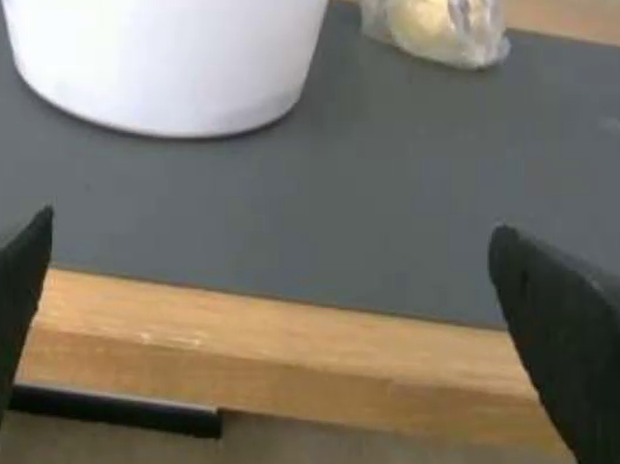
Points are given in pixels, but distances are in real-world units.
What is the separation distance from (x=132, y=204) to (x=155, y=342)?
7.4cm

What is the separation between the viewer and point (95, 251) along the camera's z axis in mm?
237

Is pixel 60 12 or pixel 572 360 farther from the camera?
pixel 60 12

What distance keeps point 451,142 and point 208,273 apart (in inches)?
8.00

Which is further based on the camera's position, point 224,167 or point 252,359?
point 224,167

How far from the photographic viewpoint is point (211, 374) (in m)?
0.219

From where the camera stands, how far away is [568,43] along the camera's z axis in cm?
61.0

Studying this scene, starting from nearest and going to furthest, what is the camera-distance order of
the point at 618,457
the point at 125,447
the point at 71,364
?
1. the point at 618,457
2. the point at 71,364
3. the point at 125,447

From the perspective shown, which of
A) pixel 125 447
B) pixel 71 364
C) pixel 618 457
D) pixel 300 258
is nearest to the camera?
pixel 618 457

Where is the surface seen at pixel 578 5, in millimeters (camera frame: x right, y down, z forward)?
(332, -214, 769)

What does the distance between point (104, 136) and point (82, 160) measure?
25mm

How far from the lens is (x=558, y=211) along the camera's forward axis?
0.345 metres

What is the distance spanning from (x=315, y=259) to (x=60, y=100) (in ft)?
0.521

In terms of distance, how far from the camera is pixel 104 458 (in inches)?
42.96

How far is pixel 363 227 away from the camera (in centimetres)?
29.3

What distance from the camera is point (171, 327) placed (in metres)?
0.217

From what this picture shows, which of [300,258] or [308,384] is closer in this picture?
[308,384]

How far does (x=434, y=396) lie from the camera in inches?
9.39

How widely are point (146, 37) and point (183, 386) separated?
0.137m

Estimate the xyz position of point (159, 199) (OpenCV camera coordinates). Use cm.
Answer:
(-7.5, -1.2, 27.4)

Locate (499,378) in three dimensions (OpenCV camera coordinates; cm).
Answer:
(7.5, 4.5, 24.3)

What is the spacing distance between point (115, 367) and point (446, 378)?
132 millimetres

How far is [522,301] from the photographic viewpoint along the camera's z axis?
0.124 meters
